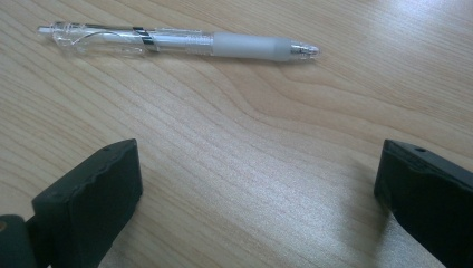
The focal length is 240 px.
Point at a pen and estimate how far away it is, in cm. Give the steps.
Location: (179, 42)
Edges: (46, 37), (319, 53)
Size in pixels = √((319 − 46)² + (53 − 37)²) = 273 px
Physical size ≈ 14.5 cm
Depth = focal length × physical size / size in pixels = 240 × 14.5 / 273 = 12.7 cm
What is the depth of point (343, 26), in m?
0.139
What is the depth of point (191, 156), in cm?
10.4
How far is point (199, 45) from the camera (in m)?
0.123
